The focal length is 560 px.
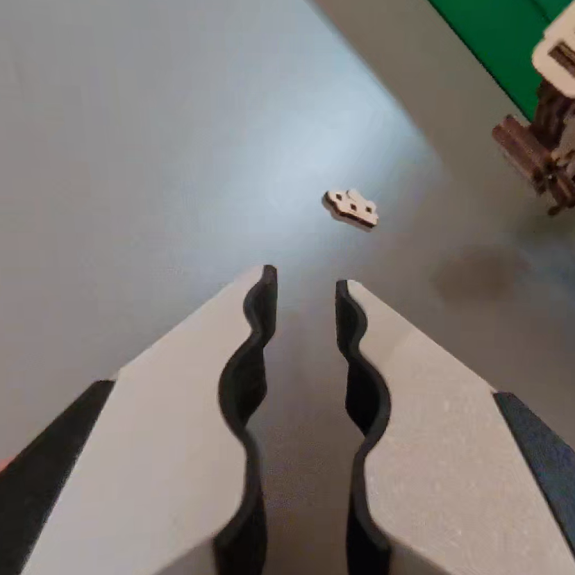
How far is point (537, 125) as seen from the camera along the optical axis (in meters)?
0.128

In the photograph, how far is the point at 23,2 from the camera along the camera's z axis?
0.697ft

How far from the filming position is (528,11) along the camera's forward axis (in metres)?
0.377

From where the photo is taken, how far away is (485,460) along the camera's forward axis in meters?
0.078

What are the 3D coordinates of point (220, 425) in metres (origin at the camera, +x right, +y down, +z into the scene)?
(-0.010, 0.022, 0.086)

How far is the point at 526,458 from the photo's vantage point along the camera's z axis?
0.256ft

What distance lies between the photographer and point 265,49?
279 mm

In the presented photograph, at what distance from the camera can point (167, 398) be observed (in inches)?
3.63

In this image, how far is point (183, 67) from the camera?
24.1cm

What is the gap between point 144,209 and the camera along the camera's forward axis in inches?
7.70
